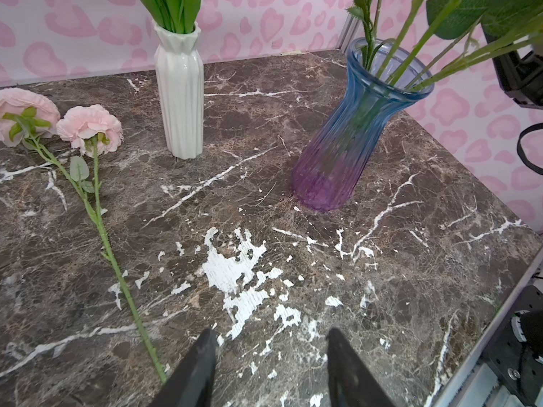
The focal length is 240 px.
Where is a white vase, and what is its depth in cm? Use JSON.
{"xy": [179, 70], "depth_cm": 29.2}
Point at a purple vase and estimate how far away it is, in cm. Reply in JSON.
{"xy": [333, 160], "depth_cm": 33.4}
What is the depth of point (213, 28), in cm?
56.2
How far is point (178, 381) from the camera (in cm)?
6.8
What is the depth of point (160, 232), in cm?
33.8
